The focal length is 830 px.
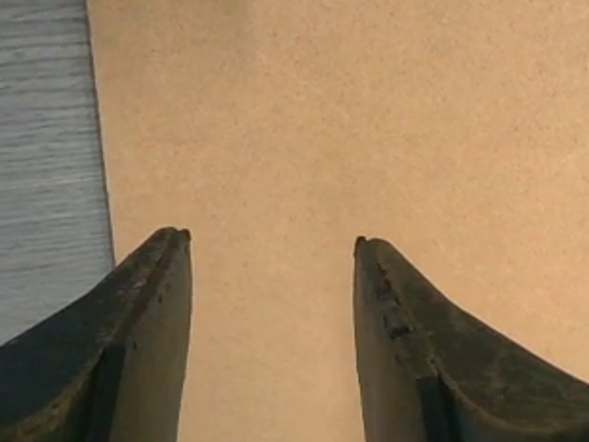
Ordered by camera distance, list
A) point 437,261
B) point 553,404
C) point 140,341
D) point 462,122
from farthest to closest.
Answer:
point 437,261, point 462,122, point 140,341, point 553,404

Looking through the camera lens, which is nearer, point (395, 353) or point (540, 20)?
point (395, 353)

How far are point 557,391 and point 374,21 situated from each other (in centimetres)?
13.4

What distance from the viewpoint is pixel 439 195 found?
238 millimetres

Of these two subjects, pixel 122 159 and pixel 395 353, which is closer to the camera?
pixel 395 353

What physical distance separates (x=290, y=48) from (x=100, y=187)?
64 millimetres

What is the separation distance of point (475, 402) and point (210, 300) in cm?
18.2

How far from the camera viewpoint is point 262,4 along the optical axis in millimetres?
189

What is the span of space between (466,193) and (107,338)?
0.163m

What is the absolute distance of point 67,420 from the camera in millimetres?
69

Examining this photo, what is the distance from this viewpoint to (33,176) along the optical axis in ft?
0.697

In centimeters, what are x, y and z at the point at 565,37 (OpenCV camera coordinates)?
(7.0, -4.7, 20.9)

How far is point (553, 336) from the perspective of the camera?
11.45 inches

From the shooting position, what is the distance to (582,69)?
0.217m

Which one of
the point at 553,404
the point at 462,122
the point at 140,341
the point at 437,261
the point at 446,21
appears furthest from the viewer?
the point at 437,261

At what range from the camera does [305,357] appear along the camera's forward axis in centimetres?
27.6

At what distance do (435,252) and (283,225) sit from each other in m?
0.050

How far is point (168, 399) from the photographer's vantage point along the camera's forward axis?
0.405 feet

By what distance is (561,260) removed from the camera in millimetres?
266

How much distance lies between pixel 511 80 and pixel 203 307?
0.368 feet

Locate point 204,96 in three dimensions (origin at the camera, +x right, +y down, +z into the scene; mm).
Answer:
(-22, -31, 203)

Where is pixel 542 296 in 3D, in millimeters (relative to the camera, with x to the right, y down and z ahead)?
(82, 24, 276)

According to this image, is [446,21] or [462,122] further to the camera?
[462,122]
